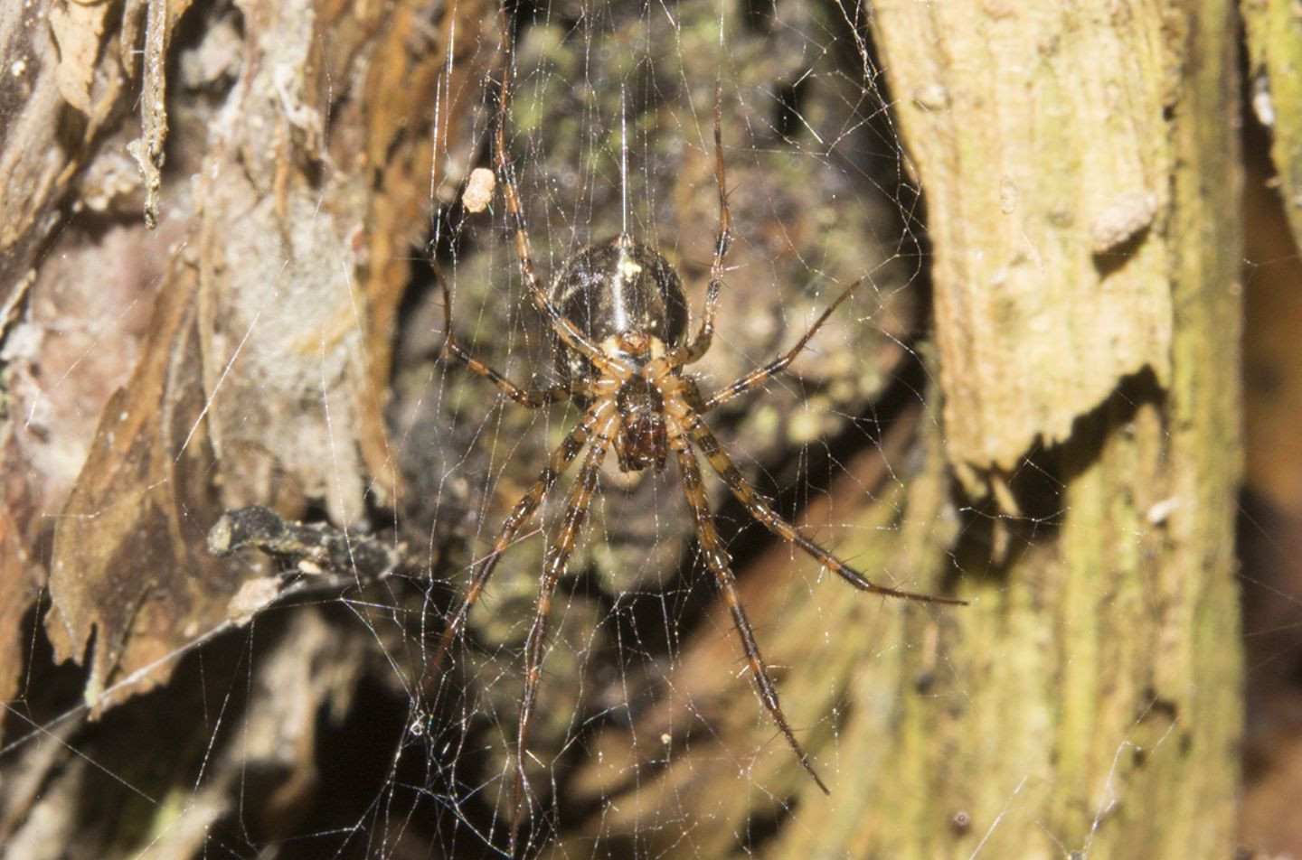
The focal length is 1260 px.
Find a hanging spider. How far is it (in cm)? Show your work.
Location: (633, 415)
Edges: (509, 38), (828, 792)
Span in the image = √((828 - 509)² + (792 - 38)²) = 819 px
Actual span ≈ 3.4 cm
Depth = focal length · actual span / span in the image = 1260 · 3.4 / 819 = 5.2 cm
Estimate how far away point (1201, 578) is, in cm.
5.0
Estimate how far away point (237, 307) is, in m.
0.045
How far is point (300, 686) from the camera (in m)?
0.053
